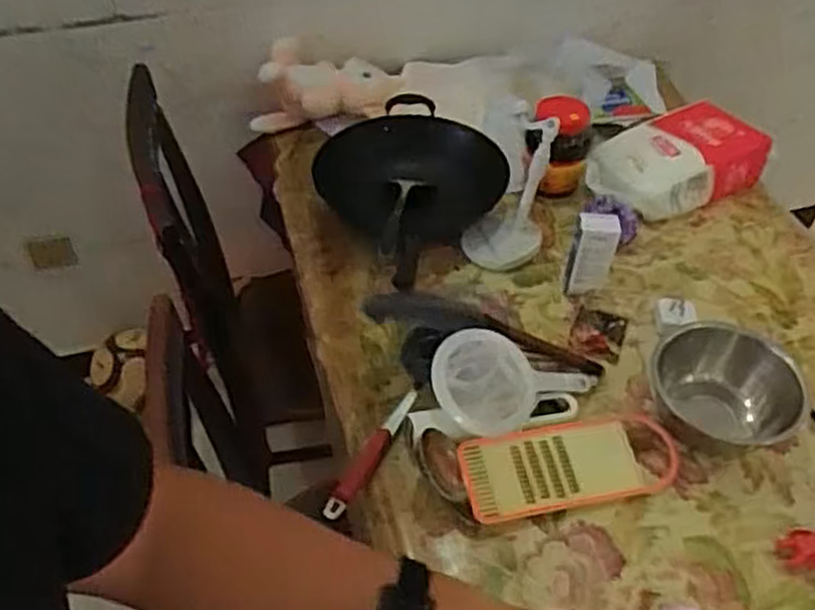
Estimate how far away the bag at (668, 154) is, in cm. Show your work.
Edge pixels: (598, 193), (758, 130)
Real span ≈ 29.7 cm
Apparent span = √((758 - 598)² + (193 - 130)²) = 172 px
Focal length ≈ 770 px
Depth = focal length × real span / apparent span = 770 × 29.7 / 172 = 133.0 cm
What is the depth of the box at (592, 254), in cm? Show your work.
Edge pixels: (601, 213), (582, 294)
Real span ≈ 12.3 cm
Apparent span = √((601 - 582)² + (294 - 213)²) = 83 px
Depth = focal length × real span / apparent span = 770 × 12.3 / 83 = 114.1 cm
